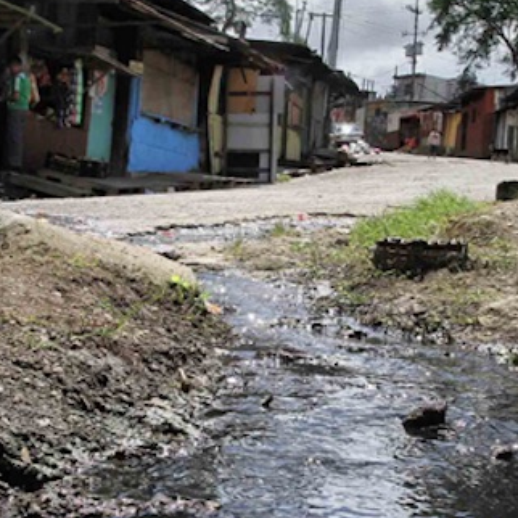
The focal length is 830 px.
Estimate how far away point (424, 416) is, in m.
2.89
